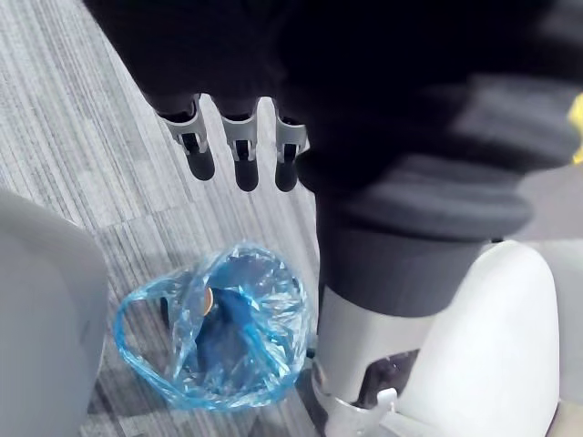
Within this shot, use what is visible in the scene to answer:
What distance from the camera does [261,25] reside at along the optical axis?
5.3 centimetres

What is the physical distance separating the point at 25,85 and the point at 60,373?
1.702 ft

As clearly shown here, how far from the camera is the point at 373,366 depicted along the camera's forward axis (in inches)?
3.15

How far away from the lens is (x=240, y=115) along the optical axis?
0.116 m

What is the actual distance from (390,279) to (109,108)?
62.8 cm

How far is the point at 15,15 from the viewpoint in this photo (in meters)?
0.443

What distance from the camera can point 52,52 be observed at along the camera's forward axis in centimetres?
47.0

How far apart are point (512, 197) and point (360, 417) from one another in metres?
0.085

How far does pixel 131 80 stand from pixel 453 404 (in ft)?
2.687

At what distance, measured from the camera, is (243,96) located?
0.261 ft

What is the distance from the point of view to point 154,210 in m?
0.546

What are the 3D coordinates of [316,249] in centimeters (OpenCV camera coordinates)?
(5.2, 6.4, 77.7)

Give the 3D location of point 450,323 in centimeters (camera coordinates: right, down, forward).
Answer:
(29.1, 18.3, 52.2)

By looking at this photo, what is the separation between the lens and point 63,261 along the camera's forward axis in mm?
196

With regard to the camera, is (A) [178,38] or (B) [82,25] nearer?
(A) [178,38]

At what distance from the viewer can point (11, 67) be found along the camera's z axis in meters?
0.439

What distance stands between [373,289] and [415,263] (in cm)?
1.2

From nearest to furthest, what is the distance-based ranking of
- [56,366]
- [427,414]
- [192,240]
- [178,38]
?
[178,38] → [56,366] → [427,414] → [192,240]

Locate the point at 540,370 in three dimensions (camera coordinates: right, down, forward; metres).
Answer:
(0.531, 0.314, 0.591)

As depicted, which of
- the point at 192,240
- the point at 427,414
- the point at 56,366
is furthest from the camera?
the point at 192,240

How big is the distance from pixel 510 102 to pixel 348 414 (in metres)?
0.100

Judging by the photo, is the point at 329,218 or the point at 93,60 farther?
the point at 93,60
